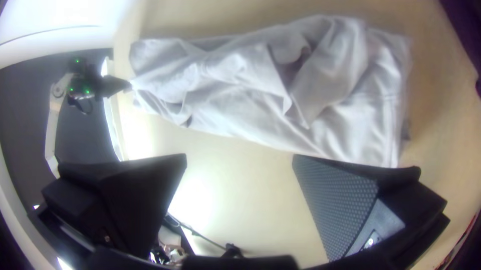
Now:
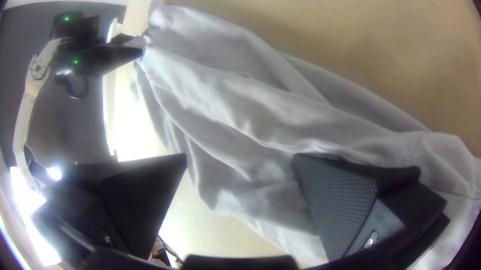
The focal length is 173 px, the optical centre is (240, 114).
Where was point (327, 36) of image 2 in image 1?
[211, 23]
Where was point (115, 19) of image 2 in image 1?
[107, 57]
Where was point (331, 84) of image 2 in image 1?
[216, 41]
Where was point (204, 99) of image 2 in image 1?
[170, 69]
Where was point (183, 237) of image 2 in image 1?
[188, 194]
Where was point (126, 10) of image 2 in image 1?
[113, 50]
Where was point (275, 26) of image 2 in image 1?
[193, 28]
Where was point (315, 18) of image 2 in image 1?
[205, 18]
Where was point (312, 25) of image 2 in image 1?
[205, 21]
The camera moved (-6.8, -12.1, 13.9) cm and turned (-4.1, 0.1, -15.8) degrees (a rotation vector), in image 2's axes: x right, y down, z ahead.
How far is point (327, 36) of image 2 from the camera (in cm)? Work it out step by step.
In image 1: (211, 23)
Lens distortion: too large to triangulate
Depth by eye ≈ 10.5 cm
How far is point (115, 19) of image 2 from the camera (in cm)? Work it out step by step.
In image 1: (107, 57)
Lens distortion: too large to triangulate
Depth by eye ≈ 43.1 cm
